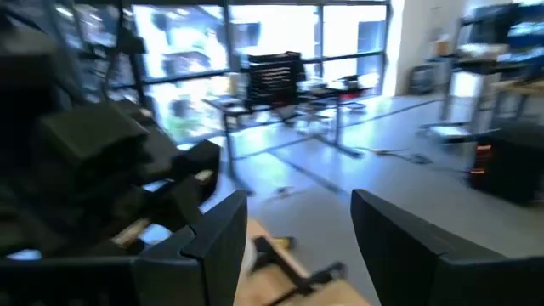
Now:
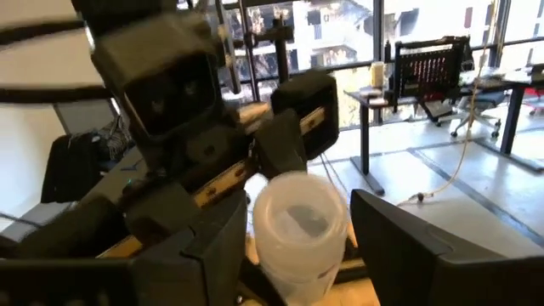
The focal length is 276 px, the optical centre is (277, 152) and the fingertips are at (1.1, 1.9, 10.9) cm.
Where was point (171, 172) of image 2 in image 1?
[88, 228]
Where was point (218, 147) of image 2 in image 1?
[133, 204]
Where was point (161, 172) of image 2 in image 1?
[77, 229]
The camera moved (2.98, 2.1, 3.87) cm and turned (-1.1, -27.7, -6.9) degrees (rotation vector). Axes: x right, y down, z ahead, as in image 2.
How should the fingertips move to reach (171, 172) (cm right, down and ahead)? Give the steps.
In image 1: (88, 228)
Lens distortion: small
Corrected for the turn = (88, 228) rotated by (1.1, 27.7, 6.9) degrees = (239, 198)
Shift in x = 239 - 171 = 68 px
Pixels from centre = 239 - 277 = -38 px
Depth = (focal length * move right - pixels from centre * move ahead) / shift = (276 * 2.98 - (-38) * 3.87) / 68 = (822.48 - (-147.06)) / 68 = 969.54 / 68 = 14.3 cm
Right of the camera = (x - centre x) * depth / focal length = (171 - 277) * 14.3 / 276 = -5.5 cm
Down from the camera = (y - centre y) * depth / focal length = (172 - 152) * 14.3 / 276 = 1.0 cm
Offset = (right, down, depth) - fingertips = (-5.5, 1.0, 14.3) - (1.1, 1.9, 10.9) = (-6.6, -0.9, 3.4) cm
Is that point where the fingertips would close? no
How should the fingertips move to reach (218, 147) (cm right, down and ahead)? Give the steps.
In image 1: (133, 204)
Lens distortion: small
Corrected for the turn = (133, 204) rotated by (1.1, 27.7, 6.9) degrees = (273, 185)
Shift in x = 273 - 218 = 55 px
Pixels from centre = 273 - 277 = -4 px
Depth = (focal length * move right - pixels from centre * move ahead) / shift = (276 * 2.98 - (-4) * 3.87) / 55 = (822.48 - (-15.48)) / 55 = 837.96 / 55 = 15.2 cm
Right of the camera = (x - centre x) * depth / focal length = (218 - 277) * 15.2 / 276 = -3.2 cm
Down from the camera = (y - centre y) * depth / focal length = (147 - 152) * 15.2 / 276 = -0.3 cm
Offset = (right, down, depth) - fingertips = (-3.2, -0.3, 15.2) - (1.1, 1.9, 10.9) = (-4.3, -2.2, 4.3) cm
Is that point where the fingertips would close? no
